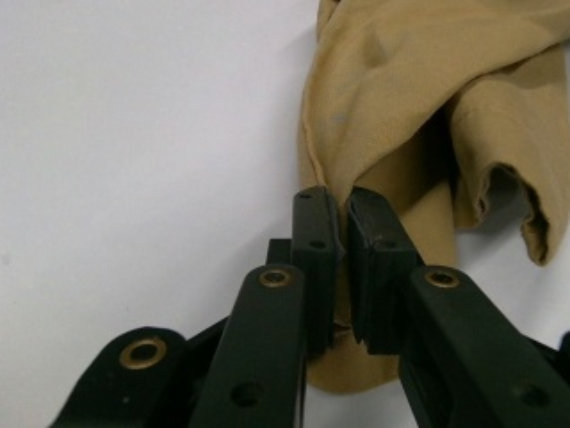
**Question:** If I drew a straight line from the surface at 86,357 to the surface at 246,387, how long would it be?
**Answer:** Measured in 3D, the distance from the surface at 86,357 to the surface at 246,387 is 3.2 in.

**Question:** From where this photo was taken, how far away is the surface at 519,291?
**Answer:** The distance from the camera to the surface at 519,291 is 4.5 in.

**Question:** Q: distance between the surface at 95,230 and the surface at 490,148?
**Answer:** The Euclidean distance from the surface at 95,230 to the surface at 490,148 measures 4.8 in.

**Question:** What's the range from the camera to the surface at 22,79?
**Answer:** The z-distance from the camera to the surface at 22,79 is 6.6 in.

